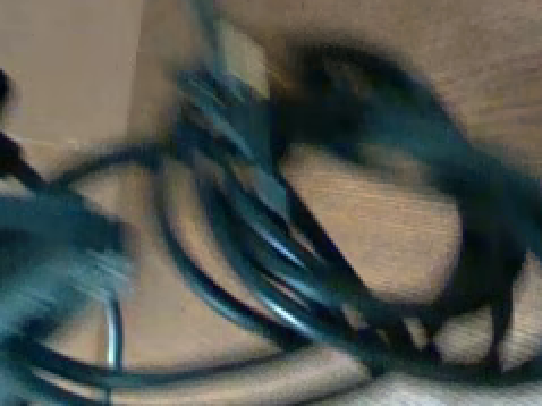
<question>Give the 3D distance separating the point at 425,198 and the point at 144,78. Use cm. Round it.</question>
<answer>The segment joining the point at 425,198 and the point at 144,78 has a length of 62 cm.</answer>
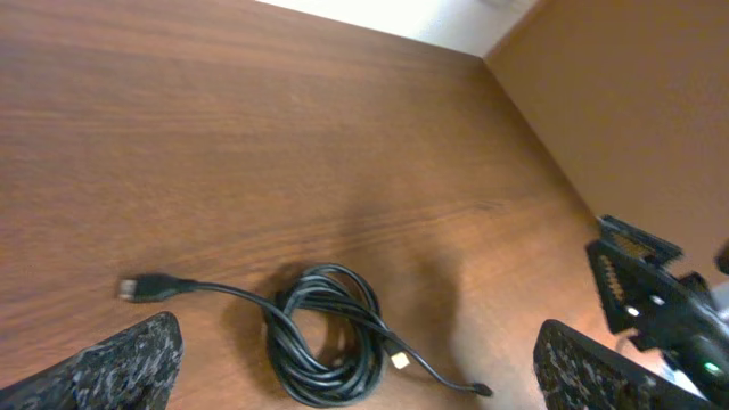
<question>Give the 3D distance separating the point at 512,290 and the point at 459,265. Use cm. Round it.</question>
<answer>The segment joining the point at 512,290 and the point at 459,265 has a length of 10 cm.</answer>
